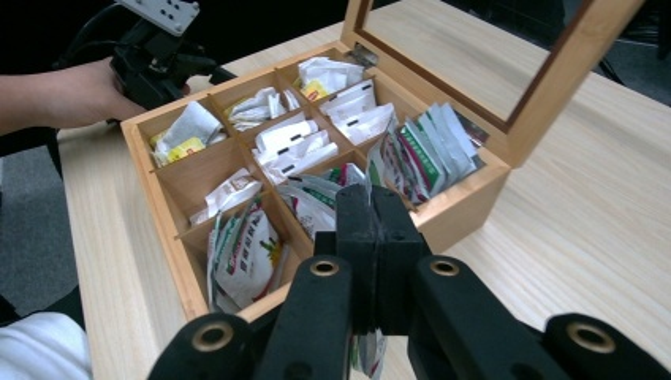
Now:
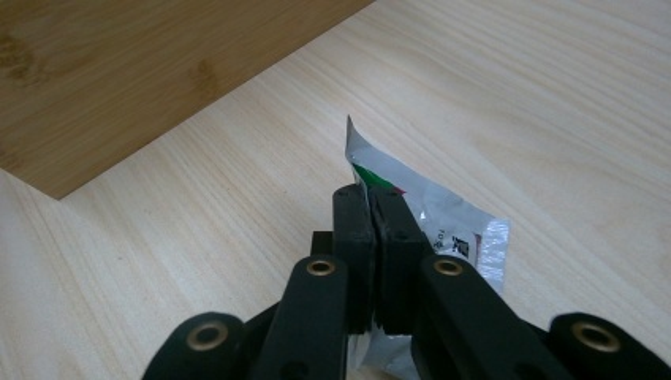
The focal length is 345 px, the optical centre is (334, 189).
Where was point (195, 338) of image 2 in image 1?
on the gripper
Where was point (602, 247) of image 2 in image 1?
out of view
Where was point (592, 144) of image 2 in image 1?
out of view
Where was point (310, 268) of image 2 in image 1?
on the gripper
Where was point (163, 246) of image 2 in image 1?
out of view
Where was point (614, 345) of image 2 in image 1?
on the gripper
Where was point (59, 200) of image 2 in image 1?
out of view
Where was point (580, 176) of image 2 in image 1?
out of view
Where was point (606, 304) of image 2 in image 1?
out of view
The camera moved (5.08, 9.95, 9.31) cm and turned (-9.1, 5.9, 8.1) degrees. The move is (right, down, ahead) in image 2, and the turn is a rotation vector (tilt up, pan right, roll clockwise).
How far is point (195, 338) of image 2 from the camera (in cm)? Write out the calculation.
Same point in image 1: it moves with the camera, so can't triangulate
Depth: about 5.5 cm
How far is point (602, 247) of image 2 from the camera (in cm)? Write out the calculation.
Same point in image 1: out of view, so can't triangulate
Depth: about 13.0 cm
